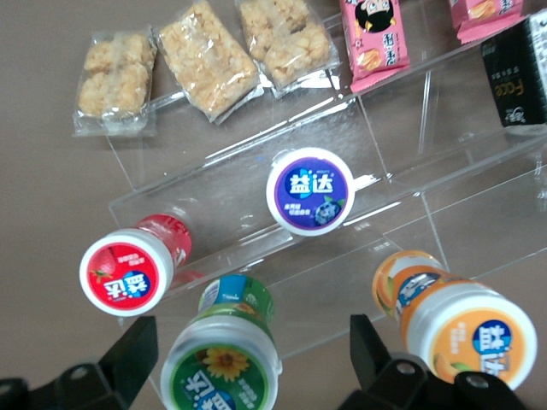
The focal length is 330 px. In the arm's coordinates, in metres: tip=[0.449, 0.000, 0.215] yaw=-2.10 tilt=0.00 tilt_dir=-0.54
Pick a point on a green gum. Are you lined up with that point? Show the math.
Green gum: at (225, 357)
Where the gripper would land: (269, 228)
Gap right in the image ≈ -0.014 m
Gap up in the image ≈ -0.014 m
Image right, in the arm's axes = (cos(yaw), sin(yaw)) = (cos(-2.10), sin(-2.10)) = (-0.505, -0.863)
Image up, in the arm's axes = (-sin(yaw), cos(yaw)) = (0.863, -0.505)
Move = gap right × image right + gap up × image up = -0.014 × (-0.505, -0.863) + (-0.014) × (0.863, -0.505) = (-0.005, 0.019) m
Target = tip + move = (0.449, 0.000) + (-0.005, 0.019) = (0.444, 0.019) m
Length of the move = √((-0.005)² + 0.019²) = 0.01965 m
Lined up (within 0.02 m)? 0.01965 < 0.02, so yes
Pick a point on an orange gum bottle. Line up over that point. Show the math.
Orange gum bottle: at (457, 328)
Where the gripper would land: (269, 228)
Gap right in the image ≈ 0.093 m
Gap up in the image ≈ -0.004 m
Image right, in the arm's axes = (cos(yaw), sin(yaw)) = (cos(-2.10), sin(-2.10)) = (-0.505, -0.863)
Image up, in the arm's axes = (-sin(yaw), cos(yaw)) = (0.863, -0.505)
Move = gap right × image right + gap up × image up = 0.093 × (-0.505, -0.863) + (-0.004) × (0.863, -0.505) = (-0.050, -0.078) m
Target = tip + move = (0.449, 0.000) + (-0.050, -0.078) = (0.399, -0.078) m
Length of the move = √((-0.050)² + (-0.078)²) = 0.093 m
Lined up already (within 0.02 m)? 0.093 ≥ 0.02, so no
